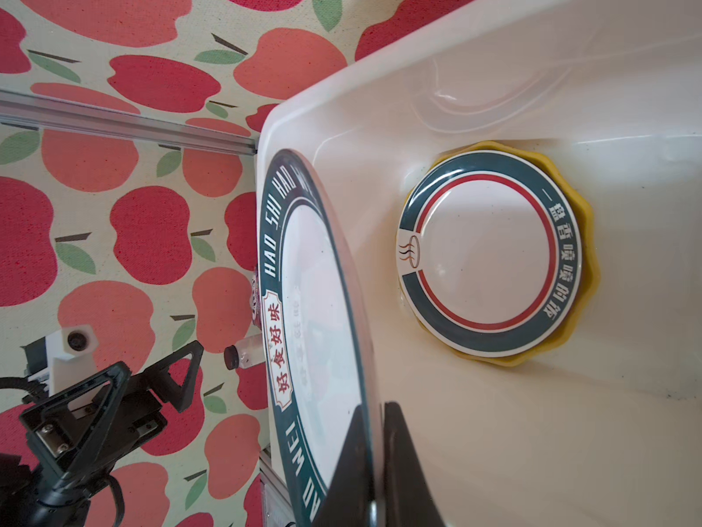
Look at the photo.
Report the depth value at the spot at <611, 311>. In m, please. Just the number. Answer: 0.224
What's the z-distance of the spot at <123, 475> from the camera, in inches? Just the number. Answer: 24.3
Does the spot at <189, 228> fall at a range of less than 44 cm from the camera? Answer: No
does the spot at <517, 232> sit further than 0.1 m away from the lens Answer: Yes
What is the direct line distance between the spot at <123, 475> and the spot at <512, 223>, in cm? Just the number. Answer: 80.5
